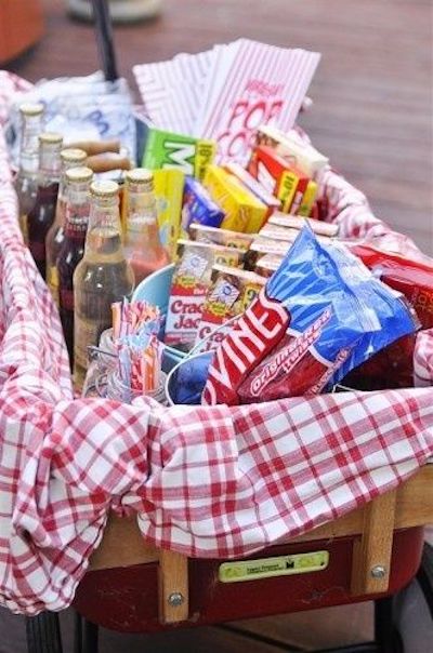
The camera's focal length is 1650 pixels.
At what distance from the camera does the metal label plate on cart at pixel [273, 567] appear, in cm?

159.6cm

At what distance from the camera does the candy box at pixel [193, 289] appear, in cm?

176.2cm

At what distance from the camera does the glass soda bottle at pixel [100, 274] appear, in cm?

175.9cm

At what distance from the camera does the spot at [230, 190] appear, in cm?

192.1cm

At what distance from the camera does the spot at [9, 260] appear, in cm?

174.4cm

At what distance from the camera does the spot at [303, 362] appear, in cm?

153.4cm

